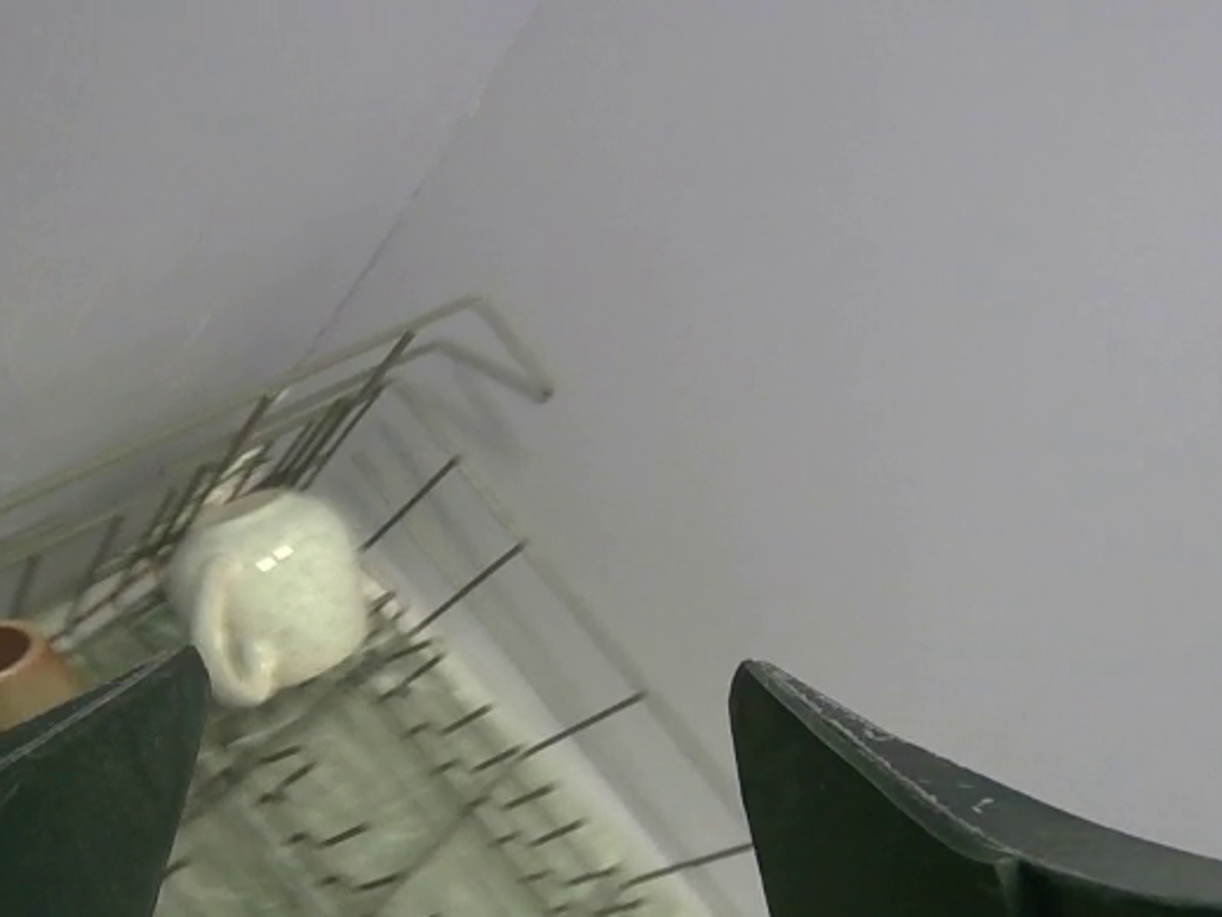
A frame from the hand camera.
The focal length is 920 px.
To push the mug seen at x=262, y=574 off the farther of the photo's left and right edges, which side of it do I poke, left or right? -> left
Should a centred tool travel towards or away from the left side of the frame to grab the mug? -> towards
